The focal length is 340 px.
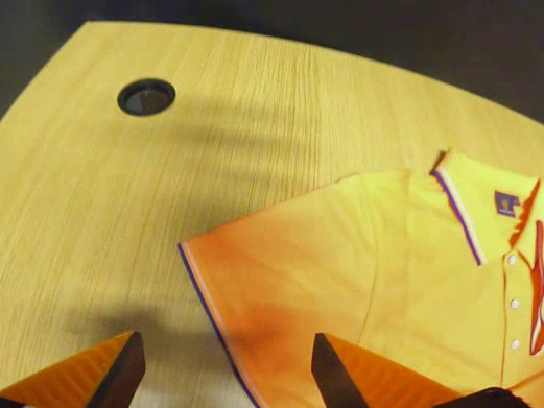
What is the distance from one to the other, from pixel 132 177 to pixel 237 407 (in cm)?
20.3

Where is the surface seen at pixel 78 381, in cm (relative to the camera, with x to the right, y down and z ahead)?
(-6.5, 7.3, 8.8)

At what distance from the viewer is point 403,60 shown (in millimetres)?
361

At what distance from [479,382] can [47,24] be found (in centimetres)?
66.6

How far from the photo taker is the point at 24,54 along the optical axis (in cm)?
34.4

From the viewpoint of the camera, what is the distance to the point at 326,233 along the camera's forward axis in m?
0.248

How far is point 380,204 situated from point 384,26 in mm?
237

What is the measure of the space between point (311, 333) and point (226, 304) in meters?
0.062

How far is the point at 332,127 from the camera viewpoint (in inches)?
11.91

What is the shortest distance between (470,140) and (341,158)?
185 mm

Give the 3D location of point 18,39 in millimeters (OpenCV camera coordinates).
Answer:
(-351, -270, 316)

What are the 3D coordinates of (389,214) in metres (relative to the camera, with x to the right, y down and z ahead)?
(0.097, 0.010, 0.261)

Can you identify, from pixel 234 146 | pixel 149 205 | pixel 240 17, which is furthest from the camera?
pixel 240 17

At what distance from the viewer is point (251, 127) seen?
0.284m

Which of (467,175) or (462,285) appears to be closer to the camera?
(462,285)

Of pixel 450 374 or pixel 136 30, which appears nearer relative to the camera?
pixel 450 374

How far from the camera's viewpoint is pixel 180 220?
0.760 feet

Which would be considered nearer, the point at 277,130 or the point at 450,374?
the point at 450,374

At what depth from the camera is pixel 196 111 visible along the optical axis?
283 millimetres

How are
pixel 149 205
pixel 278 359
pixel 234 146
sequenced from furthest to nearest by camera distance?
pixel 234 146 → pixel 149 205 → pixel 278 359

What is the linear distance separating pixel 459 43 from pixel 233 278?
38.4cm

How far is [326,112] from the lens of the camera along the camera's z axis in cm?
31.2

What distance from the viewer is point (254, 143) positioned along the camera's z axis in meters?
0.276
